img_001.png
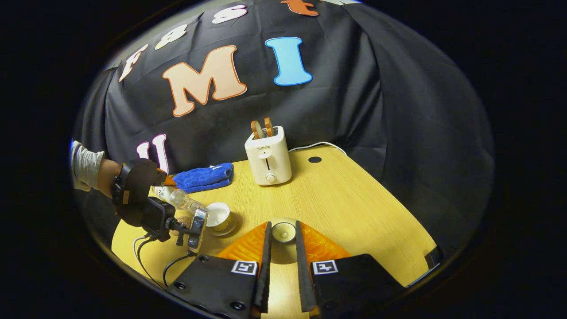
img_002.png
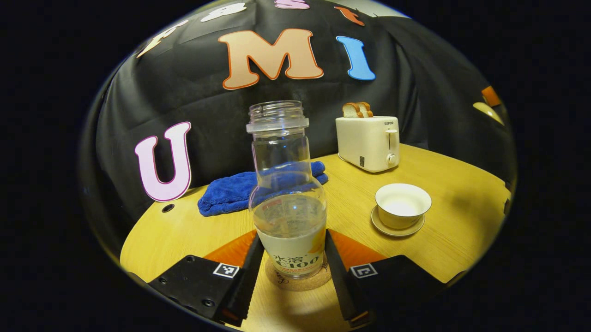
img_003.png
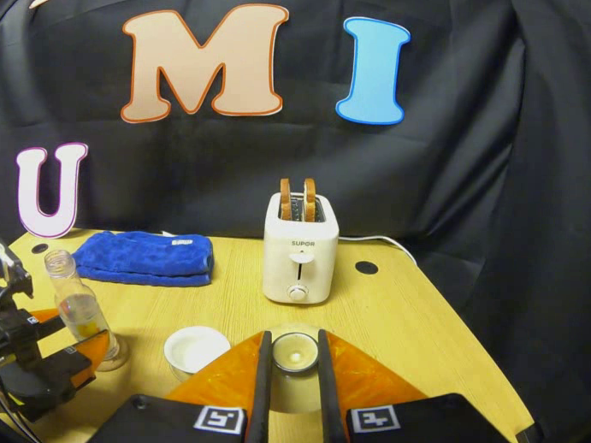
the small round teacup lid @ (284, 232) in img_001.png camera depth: 12.9 centimeters
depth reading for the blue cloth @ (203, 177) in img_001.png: 54.3 centimeters
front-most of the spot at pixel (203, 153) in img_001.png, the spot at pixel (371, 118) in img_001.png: the spot at pixel (371, 118) in img_001.png
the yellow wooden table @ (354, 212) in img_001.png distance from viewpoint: 28.4 centimeters
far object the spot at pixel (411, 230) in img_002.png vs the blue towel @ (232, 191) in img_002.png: the blue towel @ (232, 191) in img_002.png
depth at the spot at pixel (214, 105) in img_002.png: 37.3 centimeters
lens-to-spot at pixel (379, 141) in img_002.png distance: 30.9 centimeters
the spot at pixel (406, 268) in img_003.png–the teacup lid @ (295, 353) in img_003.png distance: 55.8 centimeters
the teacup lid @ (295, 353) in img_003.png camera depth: 13.0 centimeters
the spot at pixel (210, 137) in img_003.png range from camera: 59.8 centimeters
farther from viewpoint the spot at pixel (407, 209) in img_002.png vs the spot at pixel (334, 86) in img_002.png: the spot at pixel (334, 86) in img_002.png
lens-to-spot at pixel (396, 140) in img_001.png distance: 50.7 centimeters
